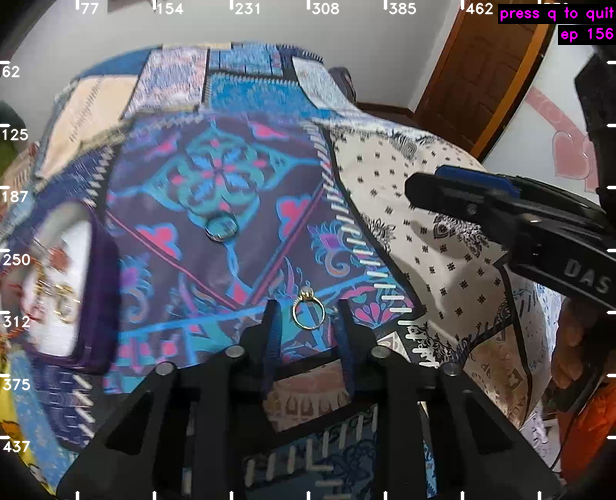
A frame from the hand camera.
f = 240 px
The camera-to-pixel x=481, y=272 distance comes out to 16cm.
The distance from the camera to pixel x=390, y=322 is 13cm.
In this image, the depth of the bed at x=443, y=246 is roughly 18cm.
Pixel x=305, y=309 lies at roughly 13cm from the camera.
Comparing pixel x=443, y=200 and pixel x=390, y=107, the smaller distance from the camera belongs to pixel x=443, y=200.
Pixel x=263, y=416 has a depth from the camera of 9cm.
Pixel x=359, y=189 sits 20cm from the camera.
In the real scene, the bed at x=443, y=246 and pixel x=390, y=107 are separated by 208cm, point to point.
